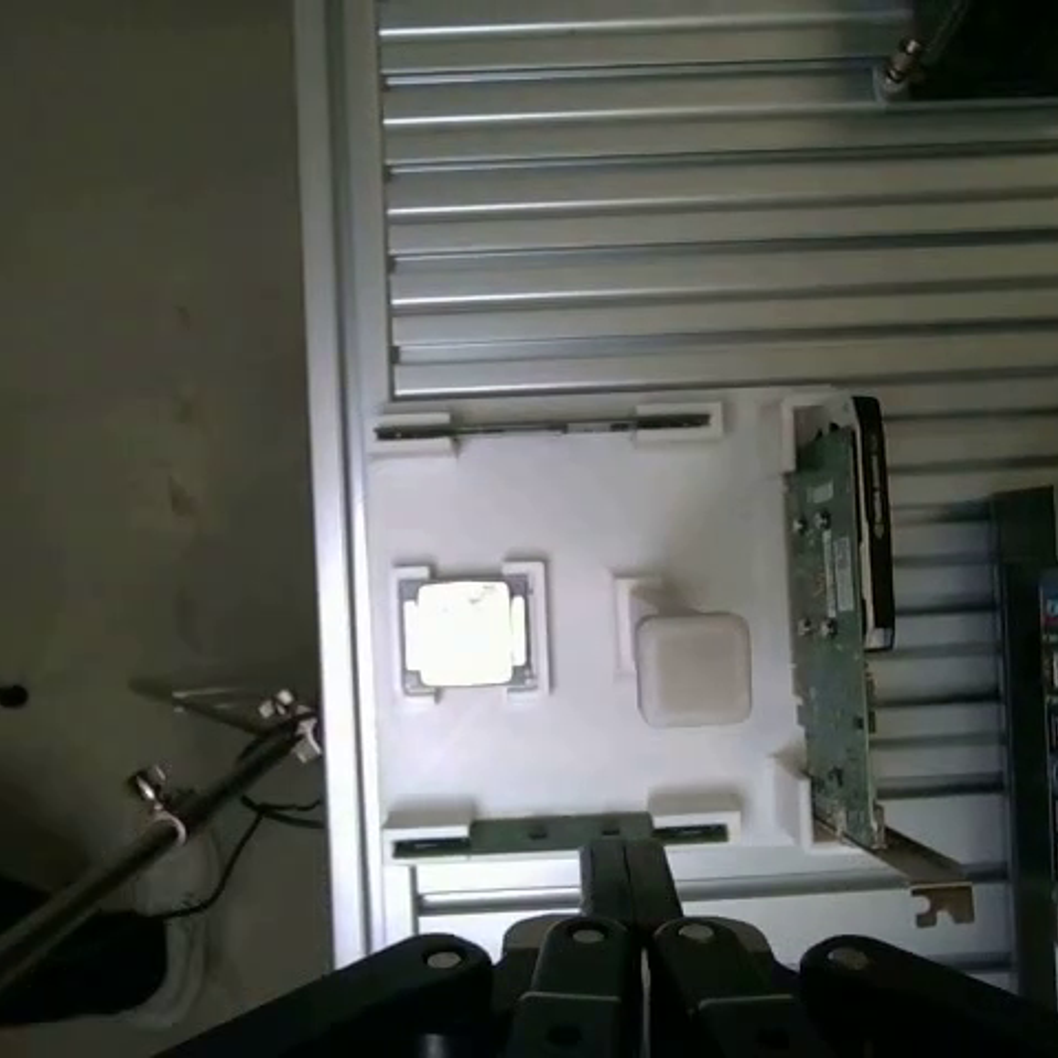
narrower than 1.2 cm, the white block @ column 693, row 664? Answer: no
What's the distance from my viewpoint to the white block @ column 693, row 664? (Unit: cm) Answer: Somewhere near 22.6 cm.
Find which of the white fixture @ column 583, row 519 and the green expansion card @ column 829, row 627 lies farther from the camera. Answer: The white fixture is farther.
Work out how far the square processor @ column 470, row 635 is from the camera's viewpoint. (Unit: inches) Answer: It's 14.0 in away.
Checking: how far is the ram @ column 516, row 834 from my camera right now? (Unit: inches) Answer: The ram @ column 516, row 834 sits about 14.0 in away.
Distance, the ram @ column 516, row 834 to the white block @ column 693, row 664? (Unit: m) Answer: It comes to 0.165 m.
